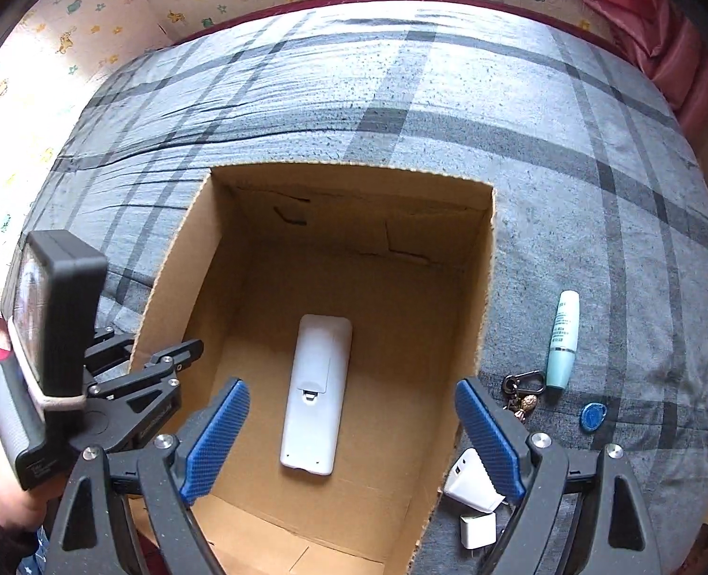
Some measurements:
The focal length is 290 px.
- I'd like the distance from the camera to the spot at pixel <446, 190>. Use cm. Reply in plain English.
- 16.7 cm or so.
- Along the viewing direction, how far away is the spot at pixel <242, 199> (cm)? Reply in plain English.
- The depth is 23.6 cm.
- What is the distance between the camera and the spot at pixel <470, 199> (cm)? Reply in plain English.
- Looks like 16.5 cm.
- Please compute the straight-line distance between the spot at pixel <398, 59> and the spot at pixel <259, 266>. Use cm. Reply in plain English.
- Estimated: 41.9 cm.
- Tell me the distance between the spot at pixel <242, 199> and the spot at pixel <470, 199>. Use cm. Reply in plain English.
- Around 18.6 cm.
- Answer this for the image: the spot at pixel <136, 165> closer to the camera than the spot at pixel <312, 189>?
- No
- How far into the scene is the spot at pixel <259, 266>, counting from the camera (cm)? Reply in plain English.
- That's 28.9 cm.
